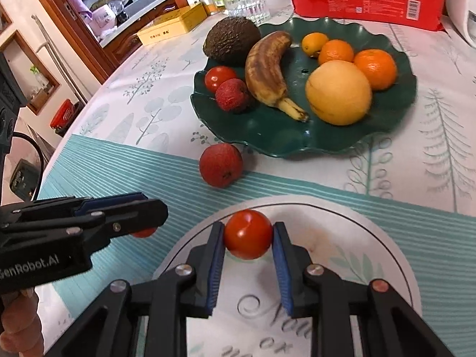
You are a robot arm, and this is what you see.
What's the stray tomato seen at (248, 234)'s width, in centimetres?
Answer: 2.5 centimetres.
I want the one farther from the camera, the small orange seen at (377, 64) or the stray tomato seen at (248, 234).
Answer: The small orange.
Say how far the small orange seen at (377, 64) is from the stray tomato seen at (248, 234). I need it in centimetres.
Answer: 18.0 centimetres.
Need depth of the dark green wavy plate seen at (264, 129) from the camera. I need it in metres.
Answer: 0.191 metres.
